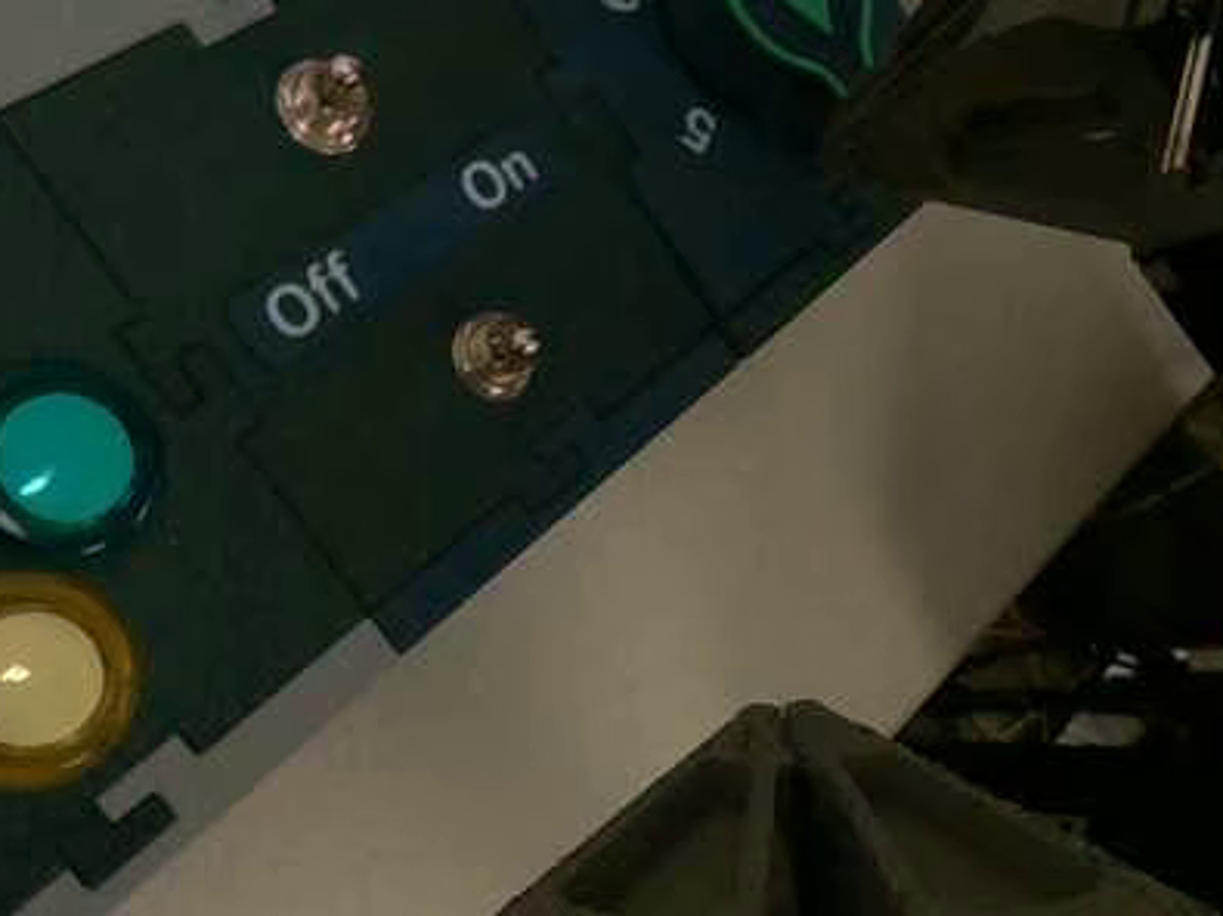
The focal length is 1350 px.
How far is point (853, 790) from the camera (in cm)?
11.0
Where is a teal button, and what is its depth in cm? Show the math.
Location: (66, 456)
Edge pixels: (63, 394), (63, 527)
Span in the image = 527 − 394 = 133 px
Actual span ≈ 2.1 cm
Depth = focal length × actual span ÷ span in the image = 1350 × 2.1 ÷ 133 = 21.3 cm
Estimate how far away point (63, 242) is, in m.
0.216
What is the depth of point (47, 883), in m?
0.205
